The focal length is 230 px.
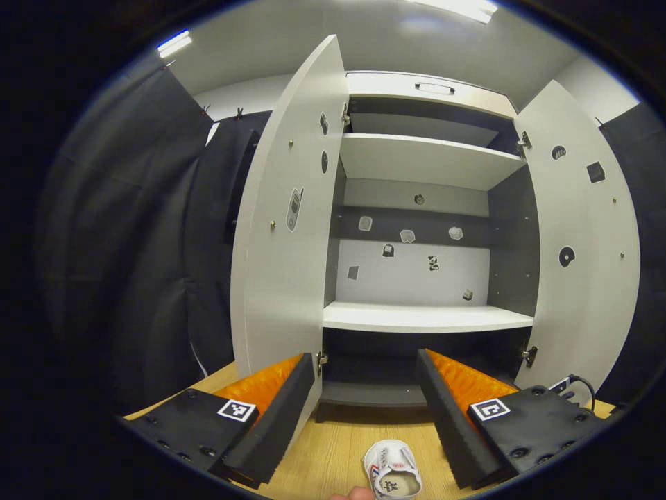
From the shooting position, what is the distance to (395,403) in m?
0.331

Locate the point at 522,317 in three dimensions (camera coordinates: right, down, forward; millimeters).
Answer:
(429, 179, 347)

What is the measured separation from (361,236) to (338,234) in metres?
0.078

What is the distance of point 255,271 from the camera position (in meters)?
0.169

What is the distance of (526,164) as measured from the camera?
1.180ft

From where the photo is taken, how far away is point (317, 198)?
1.072ft

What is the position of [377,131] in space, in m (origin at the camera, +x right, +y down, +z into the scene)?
(0.135, -0.459, 0.646)

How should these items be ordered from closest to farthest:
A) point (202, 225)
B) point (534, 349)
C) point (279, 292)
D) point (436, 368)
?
point (436, 368) → point (279, 292) → point (534, 349) → point (202, 225)

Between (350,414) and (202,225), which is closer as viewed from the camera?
(350,414)

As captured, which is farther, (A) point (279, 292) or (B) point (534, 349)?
(B) point (534, 349)

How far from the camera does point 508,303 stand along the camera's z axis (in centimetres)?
45.3

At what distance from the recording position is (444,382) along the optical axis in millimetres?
89

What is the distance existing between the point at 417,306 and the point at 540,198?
0.486m

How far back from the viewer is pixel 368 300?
67.5cm

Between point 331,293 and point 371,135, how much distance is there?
479mm

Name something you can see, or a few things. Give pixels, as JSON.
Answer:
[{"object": "shoe", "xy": [392, 473]}]

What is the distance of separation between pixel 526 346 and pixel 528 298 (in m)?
0.134

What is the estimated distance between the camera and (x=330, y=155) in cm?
37.4
